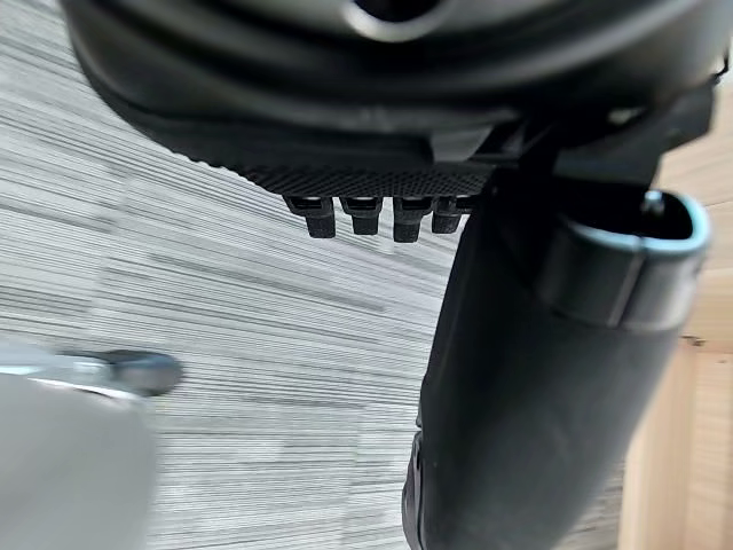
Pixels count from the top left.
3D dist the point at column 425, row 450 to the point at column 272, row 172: 59 mm
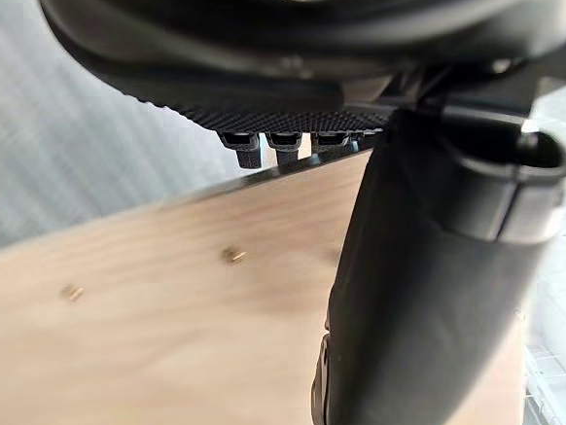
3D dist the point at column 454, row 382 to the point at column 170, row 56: 82 mm
